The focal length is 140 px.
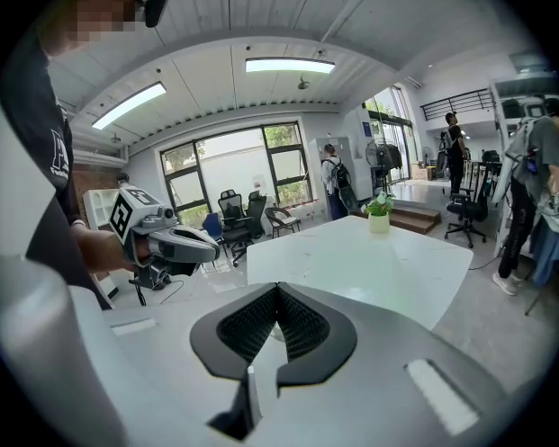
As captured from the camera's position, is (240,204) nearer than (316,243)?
No

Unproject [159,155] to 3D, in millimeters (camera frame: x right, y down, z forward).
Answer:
(-2915, -1625, 2428)

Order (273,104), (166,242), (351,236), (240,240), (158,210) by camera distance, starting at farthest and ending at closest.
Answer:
(273,104) → (240,240) → (351,236) → (158,210) → (166,242)

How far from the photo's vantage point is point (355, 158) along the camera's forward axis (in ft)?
10.606

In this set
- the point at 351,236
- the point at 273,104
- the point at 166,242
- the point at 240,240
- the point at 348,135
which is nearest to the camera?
the point at 166,242

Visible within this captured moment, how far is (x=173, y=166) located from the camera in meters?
2.668

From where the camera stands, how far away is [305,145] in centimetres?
305.1

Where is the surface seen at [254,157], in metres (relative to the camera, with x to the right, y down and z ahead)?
(-0.614, -1.591, 3.056)

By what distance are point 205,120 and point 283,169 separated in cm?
214.3

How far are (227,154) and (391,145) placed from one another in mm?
4913

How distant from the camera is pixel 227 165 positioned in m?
2.957

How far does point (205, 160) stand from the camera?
2.810m

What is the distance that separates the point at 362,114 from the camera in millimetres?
3000

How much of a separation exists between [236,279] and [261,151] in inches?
112.24

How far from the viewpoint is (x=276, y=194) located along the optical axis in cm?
339.5

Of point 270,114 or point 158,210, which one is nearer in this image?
point 158,210

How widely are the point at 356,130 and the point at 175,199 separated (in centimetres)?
518.5

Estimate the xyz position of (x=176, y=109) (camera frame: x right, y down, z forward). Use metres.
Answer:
(-1.890, -2.066, 1.644)

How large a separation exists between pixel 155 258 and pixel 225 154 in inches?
132.79

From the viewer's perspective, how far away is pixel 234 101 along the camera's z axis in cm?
203.4

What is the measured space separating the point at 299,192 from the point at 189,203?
282.4 cm

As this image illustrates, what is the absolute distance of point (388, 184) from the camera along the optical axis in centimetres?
370.0

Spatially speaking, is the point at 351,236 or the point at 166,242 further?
the point at 351,236
